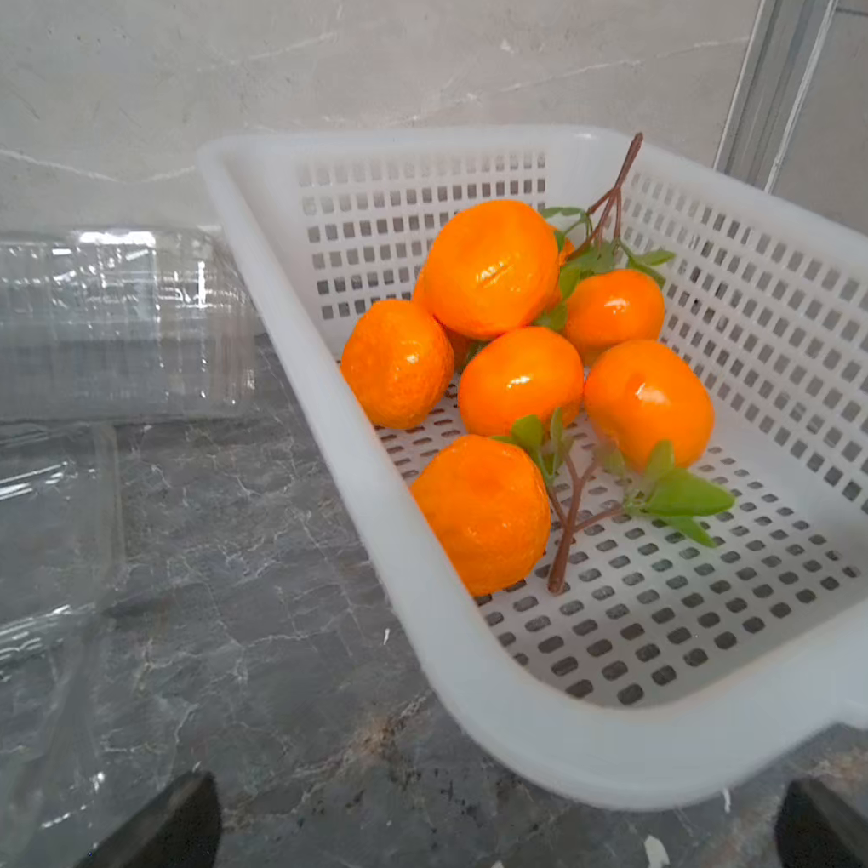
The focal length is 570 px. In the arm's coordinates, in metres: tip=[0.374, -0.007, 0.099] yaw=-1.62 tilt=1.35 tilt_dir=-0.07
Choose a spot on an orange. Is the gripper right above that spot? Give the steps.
Orange: at (476, 490)
Spot straight below the gripper: (509, 802)
Error right in the picture ≈ -0.009 m
Error up in the picture ≈ 0.113 m
Picture right, in the arm's axes = (cos(yaw), sin(yaw)) = (cos(-1.62), sin(-1.62)) = (-0.049, -0.999)
Picture up, in the arm's axes = (-sin(yaw), cos(yaw)) = (0.999, -0.049)
Move = error right × picture right + error up × picture up = -0.009 × (-0.049, -0.999) + 0.113 × (0.999, -0.049) = (0.113, 0.003) m
Goal = tip + move = (0.374, -0.007) + (0.113, 0.003) = (0.487, -0.004) m
Distance to move = √(0.113² + 0.003²) = 0.113 m
Lined up (within 0.02 m)? 0.113 ≥ 0.02, so no
